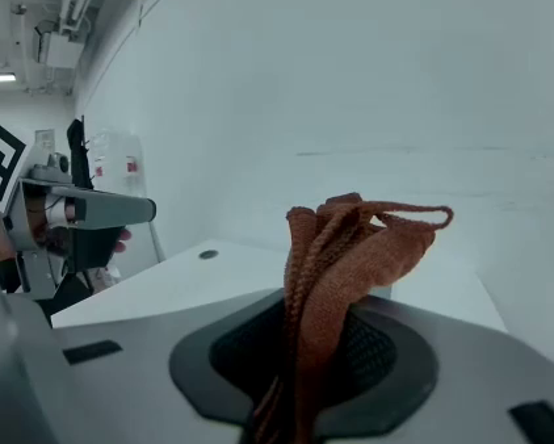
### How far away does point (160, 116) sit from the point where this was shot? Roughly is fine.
93cm

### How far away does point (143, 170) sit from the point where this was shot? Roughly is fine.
118cm

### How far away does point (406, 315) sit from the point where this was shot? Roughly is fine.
7cm

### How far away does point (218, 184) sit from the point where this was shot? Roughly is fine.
79cm

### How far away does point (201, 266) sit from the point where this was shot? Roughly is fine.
63cm

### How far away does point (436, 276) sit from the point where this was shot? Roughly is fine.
40cm

